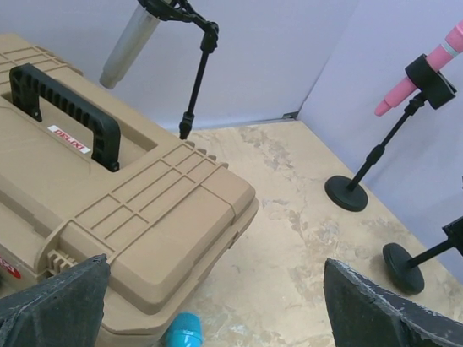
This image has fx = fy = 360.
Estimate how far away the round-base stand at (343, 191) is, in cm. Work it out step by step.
True size ≈ 10.8 cm
Opposite edges: (327, 181), (366, 206)
Size in pixels = √((366 − 327)² + (206 − 181)²) = 46 px
Depth = focal length × true size / size in pixels = 360 × 10.8 / 46 = 84.5 cm
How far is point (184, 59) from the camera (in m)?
0.74
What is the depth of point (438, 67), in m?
0.65
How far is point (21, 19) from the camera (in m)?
0.53
